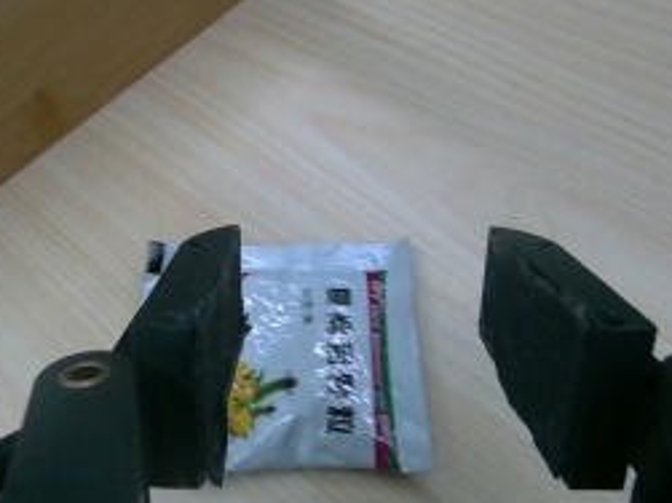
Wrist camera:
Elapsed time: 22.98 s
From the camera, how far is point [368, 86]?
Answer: About 22.6 centimetres.
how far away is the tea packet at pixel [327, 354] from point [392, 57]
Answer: About 13.1 centimetres.
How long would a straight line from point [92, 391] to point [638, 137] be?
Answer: About 20.3 centimetres.
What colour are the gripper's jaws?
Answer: The gripper's jaws are black.
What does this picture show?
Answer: A shiny printed packet lies on a pale wood-grain surface between the two dark jaws of a gripper.
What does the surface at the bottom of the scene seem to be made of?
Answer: Wood or wood-effect laminate
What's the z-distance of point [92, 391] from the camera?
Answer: About 6.4 centimetres.
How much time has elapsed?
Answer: The elapsed time is 22.98 s.
